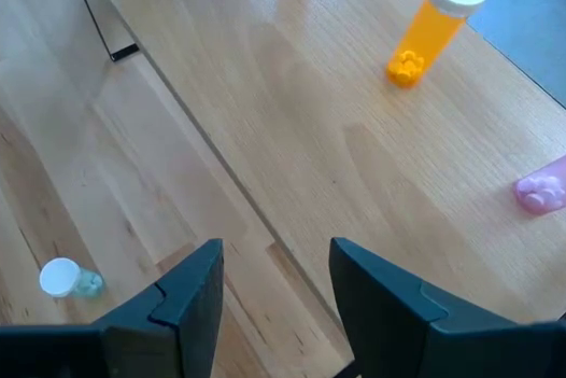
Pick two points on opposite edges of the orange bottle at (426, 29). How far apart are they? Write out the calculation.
Actual span ≈ 2.3 cm
Edges: (413, 19), (446, 46)
Span in the image = sqrt((446 - 413)^2 + (46 - 19)^2) = 43 px
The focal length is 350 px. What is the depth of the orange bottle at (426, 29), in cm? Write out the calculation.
Distance from the camera = focal length * actual span / span in the image = 350 * 2.3 / 43 = 18.7 cm
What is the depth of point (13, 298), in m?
0.300
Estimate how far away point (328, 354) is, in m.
0.295
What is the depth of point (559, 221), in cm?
18.9
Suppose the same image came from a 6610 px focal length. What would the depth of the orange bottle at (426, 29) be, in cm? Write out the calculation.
Distance from the camera = focal length * actual span / span in the image = 6610 * 2.3 / 43 = 353.6 cm
